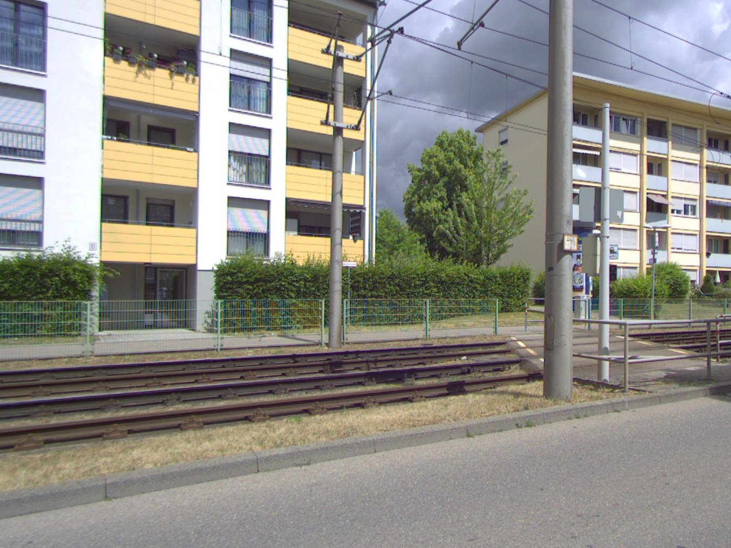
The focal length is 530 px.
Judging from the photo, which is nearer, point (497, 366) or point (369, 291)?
point (497, 366)

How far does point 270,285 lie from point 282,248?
3760 millimetres

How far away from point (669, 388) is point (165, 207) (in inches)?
784

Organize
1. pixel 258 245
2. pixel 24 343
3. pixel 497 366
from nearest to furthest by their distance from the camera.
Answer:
pixel 497 366 → pixel 24 343 → pixel 258 245

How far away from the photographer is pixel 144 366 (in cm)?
998

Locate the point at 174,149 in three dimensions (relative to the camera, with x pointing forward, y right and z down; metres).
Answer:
(19.92, -6.86, -4.32)

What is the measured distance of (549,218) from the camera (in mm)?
6450

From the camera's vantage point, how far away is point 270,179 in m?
21.4

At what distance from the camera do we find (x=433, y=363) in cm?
948

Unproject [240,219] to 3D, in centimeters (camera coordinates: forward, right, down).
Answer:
(2103, -478, -202)

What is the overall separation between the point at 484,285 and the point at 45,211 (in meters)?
16.3

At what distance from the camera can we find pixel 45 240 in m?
18.0

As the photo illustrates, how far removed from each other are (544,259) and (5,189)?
1775 centimetres

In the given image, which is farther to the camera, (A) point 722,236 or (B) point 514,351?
(A) point 722,236

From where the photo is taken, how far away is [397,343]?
12720mm

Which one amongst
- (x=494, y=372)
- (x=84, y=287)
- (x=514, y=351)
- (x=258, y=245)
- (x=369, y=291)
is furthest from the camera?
(x=258, y=245)

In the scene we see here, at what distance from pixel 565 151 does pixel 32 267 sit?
47.1ft

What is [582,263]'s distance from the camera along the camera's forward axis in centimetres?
778

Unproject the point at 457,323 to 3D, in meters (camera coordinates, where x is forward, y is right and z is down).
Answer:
(18.16, 3.22, 1.68)

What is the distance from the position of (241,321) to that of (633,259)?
1182 inches

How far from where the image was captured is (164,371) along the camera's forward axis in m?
8.94

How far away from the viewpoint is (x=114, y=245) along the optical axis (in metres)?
19.0
